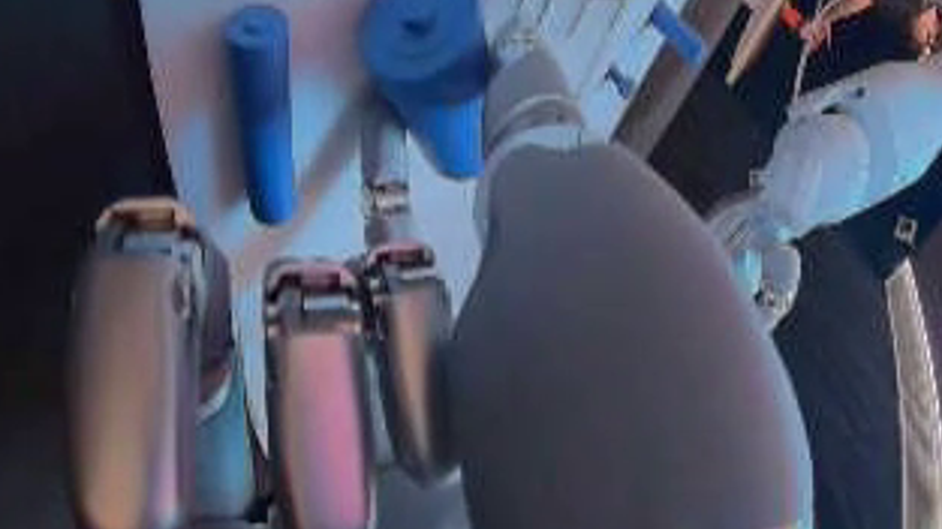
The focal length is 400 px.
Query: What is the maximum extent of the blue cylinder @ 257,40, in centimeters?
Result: The longest measurement of the blue cylinder @ 257,40 is around 4.7 centimeters.
